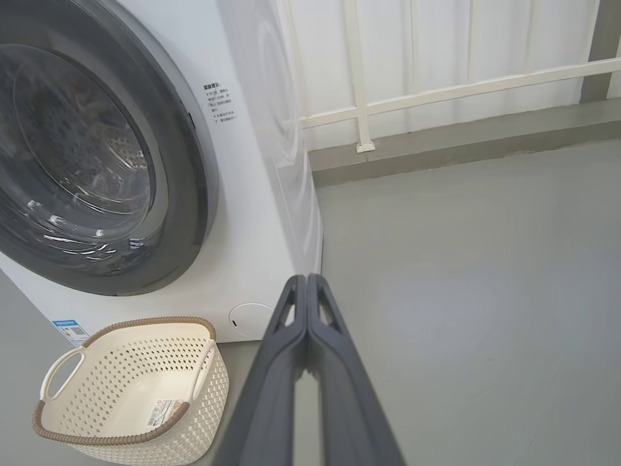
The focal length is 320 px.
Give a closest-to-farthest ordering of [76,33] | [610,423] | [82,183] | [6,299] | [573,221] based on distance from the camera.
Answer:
[76,33] → [610,423] → [82,183] → [573,221] → [6,299]

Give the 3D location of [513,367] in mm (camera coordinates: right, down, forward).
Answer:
(319, 212, 506)

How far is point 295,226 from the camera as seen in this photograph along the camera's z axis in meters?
0.531

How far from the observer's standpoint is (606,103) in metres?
1.140

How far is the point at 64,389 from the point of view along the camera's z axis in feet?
1.673

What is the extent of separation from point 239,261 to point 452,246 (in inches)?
20.92

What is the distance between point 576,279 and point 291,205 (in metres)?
0.570

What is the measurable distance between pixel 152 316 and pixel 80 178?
28.5cm

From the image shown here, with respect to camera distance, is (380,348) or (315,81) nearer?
(380,348)

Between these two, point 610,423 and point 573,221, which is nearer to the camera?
point 610,423

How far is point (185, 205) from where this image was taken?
0.412 metres

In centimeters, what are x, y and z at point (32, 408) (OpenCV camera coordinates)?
(-58.9, 37.2, 62.3)

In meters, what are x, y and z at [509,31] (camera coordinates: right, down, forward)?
(0.640, -0.649, 1.018)

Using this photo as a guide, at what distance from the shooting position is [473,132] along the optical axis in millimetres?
1163

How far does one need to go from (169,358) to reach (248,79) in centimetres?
53.5

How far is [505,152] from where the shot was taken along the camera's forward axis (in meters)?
1.110

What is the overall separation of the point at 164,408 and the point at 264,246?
0.367 meters

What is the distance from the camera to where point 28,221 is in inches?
19.28

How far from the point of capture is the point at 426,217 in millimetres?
909

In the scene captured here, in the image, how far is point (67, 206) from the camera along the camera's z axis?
20.85 inches

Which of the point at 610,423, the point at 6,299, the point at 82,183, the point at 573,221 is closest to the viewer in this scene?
the point at 610,423

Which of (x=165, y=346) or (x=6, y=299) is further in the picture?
(x=6, y=299)

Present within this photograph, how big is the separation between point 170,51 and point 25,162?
1.189ft
